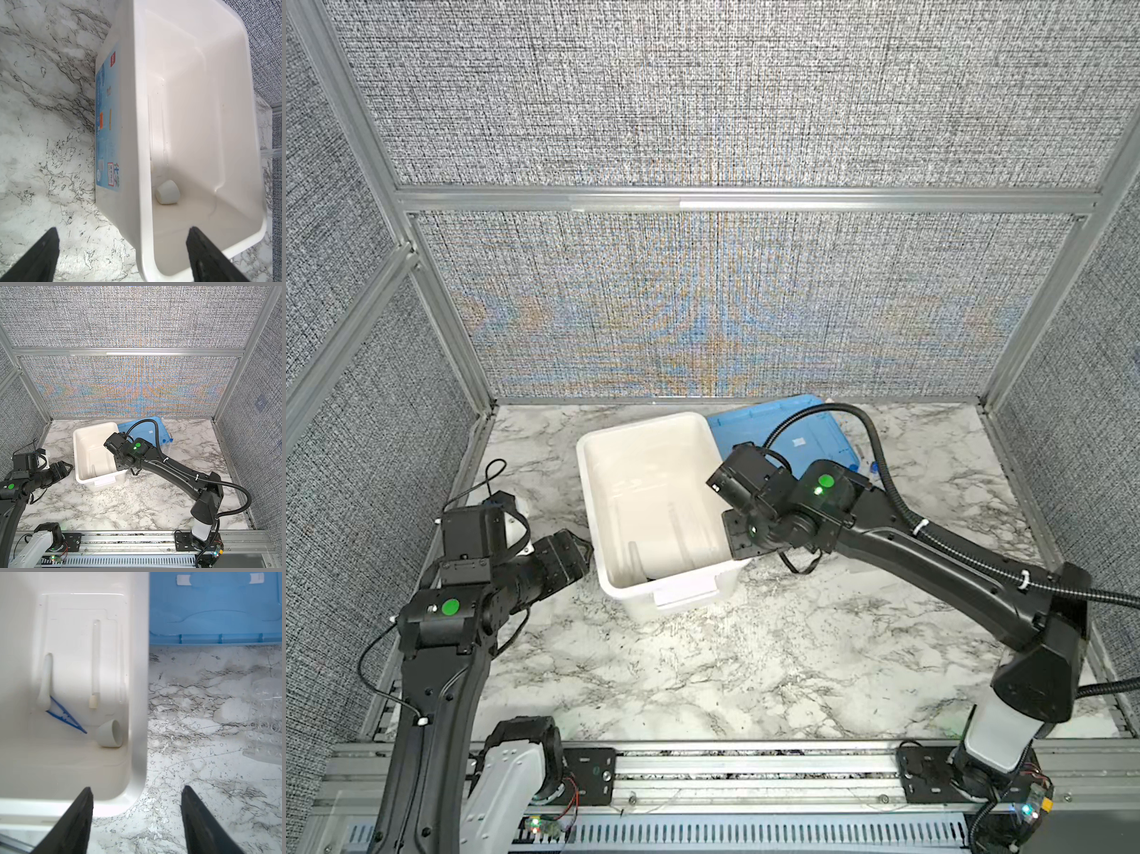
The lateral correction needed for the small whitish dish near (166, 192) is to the right.
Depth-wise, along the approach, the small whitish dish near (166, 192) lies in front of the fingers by 0.197 m.
